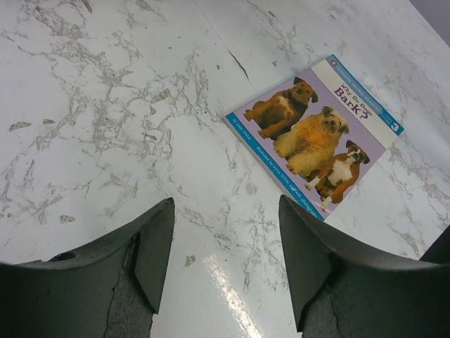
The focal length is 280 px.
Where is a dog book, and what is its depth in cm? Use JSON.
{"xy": [318, 130], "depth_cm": 33.9}
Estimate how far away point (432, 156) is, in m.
0.407
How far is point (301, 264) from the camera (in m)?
0.103
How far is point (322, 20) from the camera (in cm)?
45.0
